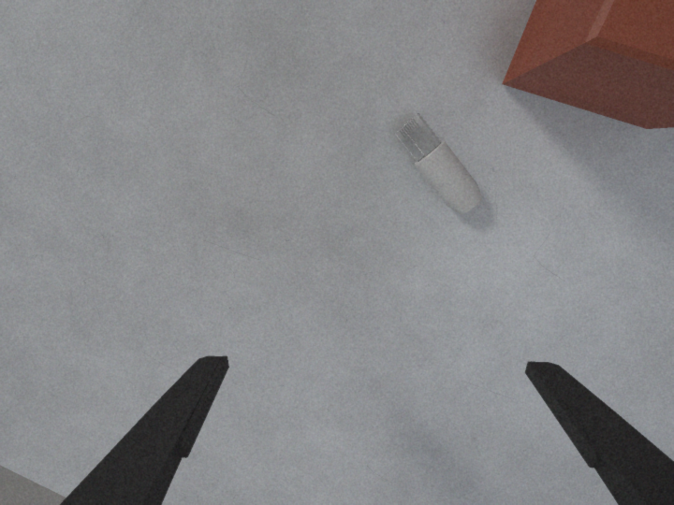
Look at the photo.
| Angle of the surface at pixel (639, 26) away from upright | 90 deg |
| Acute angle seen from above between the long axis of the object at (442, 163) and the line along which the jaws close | 49 deg |
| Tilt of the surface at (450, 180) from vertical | 89 deg |
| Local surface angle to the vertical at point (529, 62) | 0 deg |
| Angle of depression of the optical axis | 72 deg |
